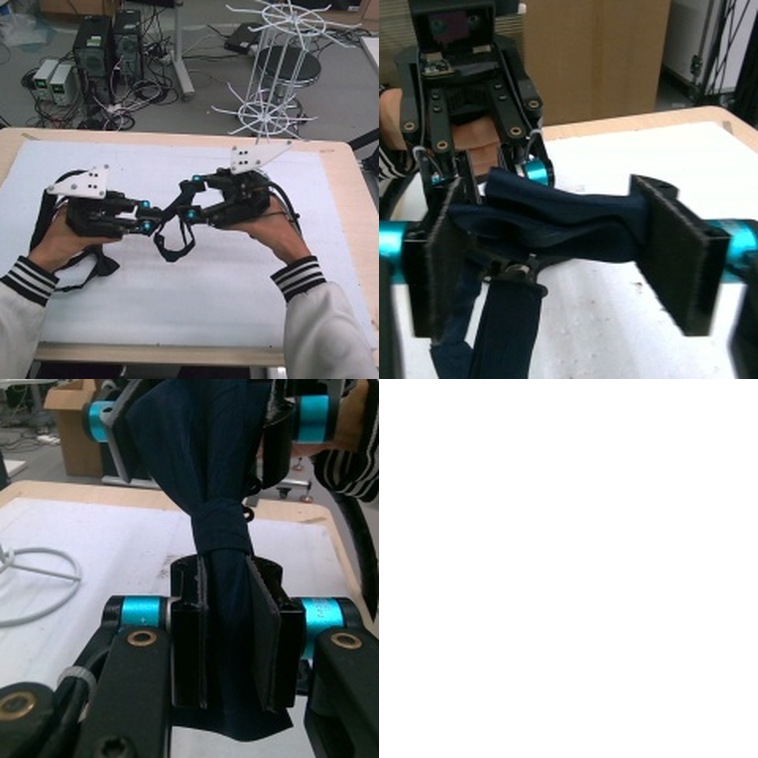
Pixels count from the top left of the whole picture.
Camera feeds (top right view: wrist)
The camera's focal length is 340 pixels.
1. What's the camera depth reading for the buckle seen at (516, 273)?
4 inches from the camera.
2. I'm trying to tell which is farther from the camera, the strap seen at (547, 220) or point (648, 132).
Farther: point (648, 132)
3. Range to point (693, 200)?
It's roughly 18 inches from the lens.
